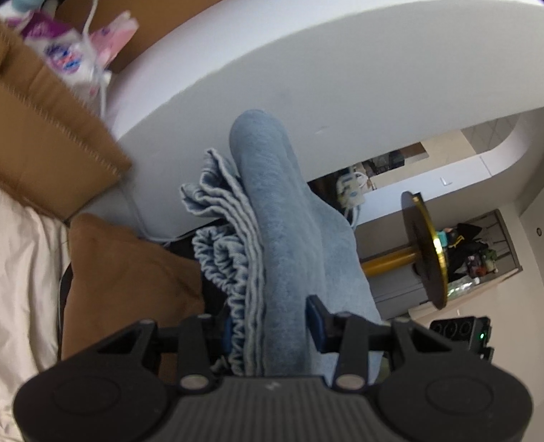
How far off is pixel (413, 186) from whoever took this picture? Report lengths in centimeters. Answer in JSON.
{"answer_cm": 174.1}
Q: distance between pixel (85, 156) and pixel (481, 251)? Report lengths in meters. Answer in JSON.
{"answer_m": 2.844}
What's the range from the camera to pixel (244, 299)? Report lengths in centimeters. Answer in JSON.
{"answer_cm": 13.1}
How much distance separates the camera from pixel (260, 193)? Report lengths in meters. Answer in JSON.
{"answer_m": 0.146}
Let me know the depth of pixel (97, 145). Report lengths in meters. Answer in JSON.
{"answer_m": 0.253}
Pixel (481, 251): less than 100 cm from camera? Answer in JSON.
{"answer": false}
